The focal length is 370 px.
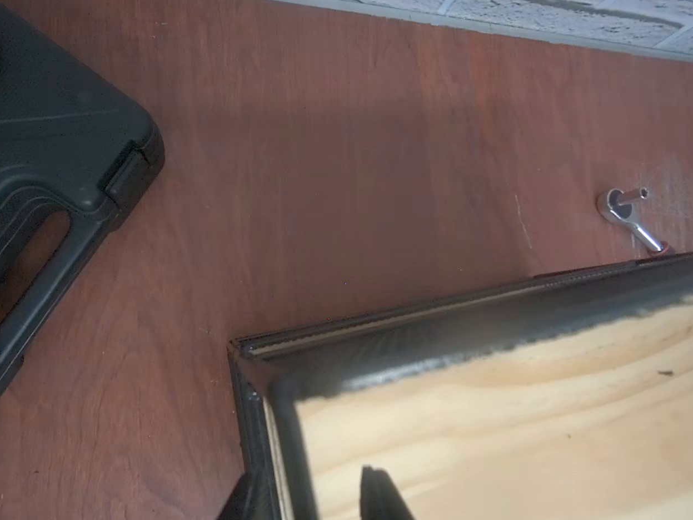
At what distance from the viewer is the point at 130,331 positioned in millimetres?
263

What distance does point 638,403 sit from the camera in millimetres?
167

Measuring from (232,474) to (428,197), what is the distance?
0.913ft

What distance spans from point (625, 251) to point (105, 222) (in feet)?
1.640

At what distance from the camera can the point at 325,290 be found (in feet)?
1.036

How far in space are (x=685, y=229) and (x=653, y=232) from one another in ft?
0.166

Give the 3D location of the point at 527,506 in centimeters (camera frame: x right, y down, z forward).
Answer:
(7.0, 9.0, 15.0)

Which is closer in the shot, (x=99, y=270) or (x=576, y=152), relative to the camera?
(x=99, y=270)

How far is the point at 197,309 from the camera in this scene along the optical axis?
11.02 inches

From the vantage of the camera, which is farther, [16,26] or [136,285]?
[136,285]

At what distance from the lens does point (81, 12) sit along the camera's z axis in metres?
0.284

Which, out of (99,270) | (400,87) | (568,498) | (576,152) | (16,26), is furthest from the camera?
(576,152)

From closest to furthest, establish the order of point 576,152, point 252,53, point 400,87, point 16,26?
point 16,26
point 252,53
point 400,87
point 576,152

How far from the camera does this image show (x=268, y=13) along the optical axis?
1.107 ft

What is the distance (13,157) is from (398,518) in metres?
0.252

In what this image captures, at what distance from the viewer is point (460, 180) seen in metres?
0.378

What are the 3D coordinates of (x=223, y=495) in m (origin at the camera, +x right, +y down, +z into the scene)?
(-0.093, 0.165, 0.269)

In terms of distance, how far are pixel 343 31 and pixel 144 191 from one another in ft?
0.757

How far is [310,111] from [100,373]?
0.858 ft

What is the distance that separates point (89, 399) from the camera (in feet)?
0.817

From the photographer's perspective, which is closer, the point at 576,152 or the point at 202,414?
the point at 202,414

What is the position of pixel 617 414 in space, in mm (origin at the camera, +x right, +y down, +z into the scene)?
(113, 61, 164)

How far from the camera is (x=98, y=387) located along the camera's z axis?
0.252 metres
